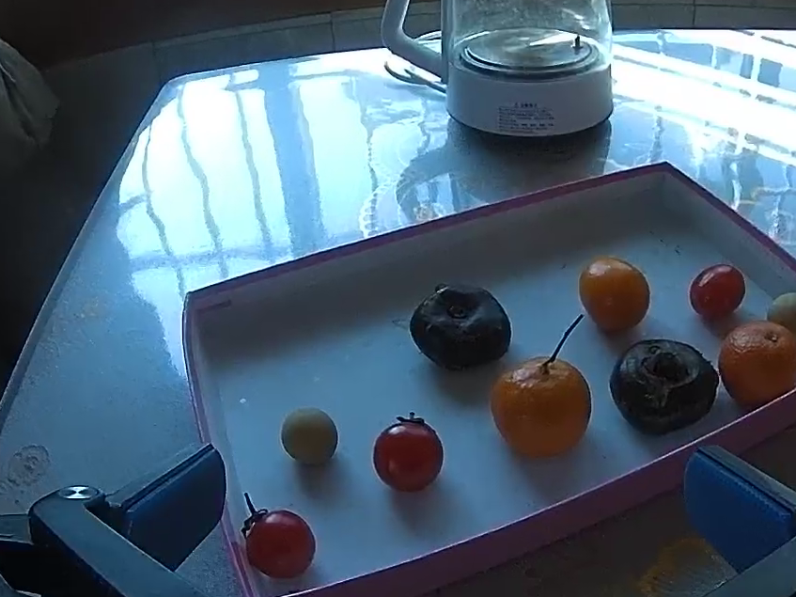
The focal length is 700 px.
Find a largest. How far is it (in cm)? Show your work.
Location: (541, 406)
Edges: (490, 392), (589, 384)
Span in pixels = √((589 - 490)² + (392 - 384)²) = 99 px
True span ≈ 4.1 cm
Depth = focal length × true span / span in pixels = 700 × 4.1 / 99 = 29.0 cm
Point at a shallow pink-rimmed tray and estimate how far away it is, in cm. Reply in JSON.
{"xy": [419, 235], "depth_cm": 38.5}
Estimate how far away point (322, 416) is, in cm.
29.0
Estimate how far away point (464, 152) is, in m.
0.52
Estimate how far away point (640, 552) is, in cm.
25.5
